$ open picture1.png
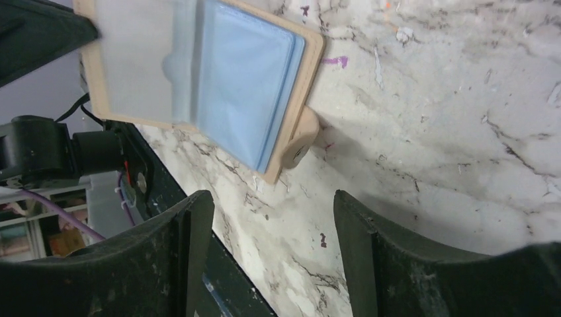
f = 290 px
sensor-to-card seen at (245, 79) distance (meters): 0.182
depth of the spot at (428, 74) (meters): 0.121
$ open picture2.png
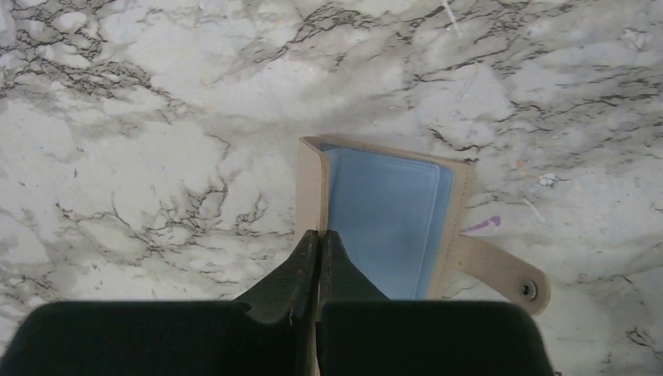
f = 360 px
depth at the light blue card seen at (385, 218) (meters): 0.206
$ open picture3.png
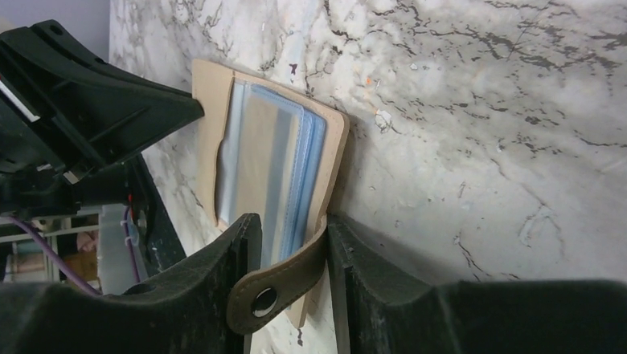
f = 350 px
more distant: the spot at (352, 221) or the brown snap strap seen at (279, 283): spot at (352, 221)
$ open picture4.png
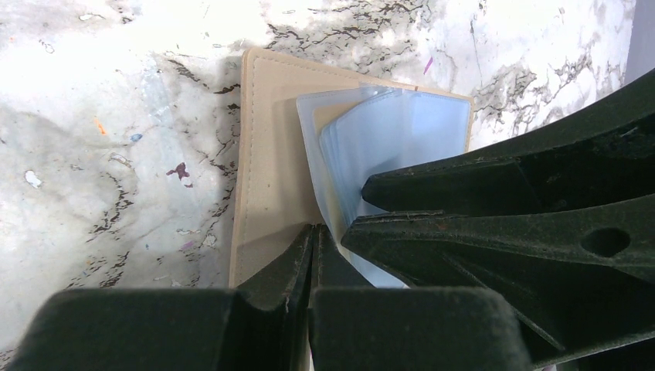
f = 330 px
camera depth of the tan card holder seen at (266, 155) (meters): 0.129
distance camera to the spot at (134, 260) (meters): 0.110
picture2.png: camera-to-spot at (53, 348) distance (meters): 0.031
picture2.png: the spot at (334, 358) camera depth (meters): 0.031
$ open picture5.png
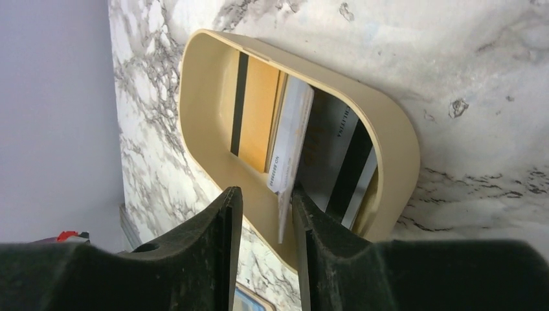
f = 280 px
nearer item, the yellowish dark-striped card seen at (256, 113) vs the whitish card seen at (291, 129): whitish card
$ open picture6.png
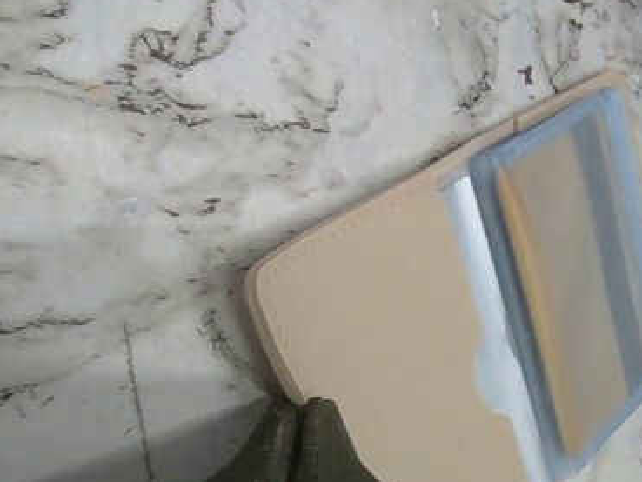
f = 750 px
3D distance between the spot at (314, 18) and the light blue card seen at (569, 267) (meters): 0.102
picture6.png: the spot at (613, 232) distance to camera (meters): 0.226
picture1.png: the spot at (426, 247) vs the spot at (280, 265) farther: spot at (280, 265)
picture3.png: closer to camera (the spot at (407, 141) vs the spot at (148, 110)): spot at (407, 141)
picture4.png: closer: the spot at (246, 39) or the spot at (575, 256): spot at (575, 256)
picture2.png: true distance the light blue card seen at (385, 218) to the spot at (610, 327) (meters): 0.135
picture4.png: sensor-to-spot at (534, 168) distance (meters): 0.116
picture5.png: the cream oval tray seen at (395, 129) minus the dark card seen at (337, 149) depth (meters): -0.040
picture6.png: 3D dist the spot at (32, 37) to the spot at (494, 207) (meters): 0.113
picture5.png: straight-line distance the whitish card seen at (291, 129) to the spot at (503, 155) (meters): 0.107
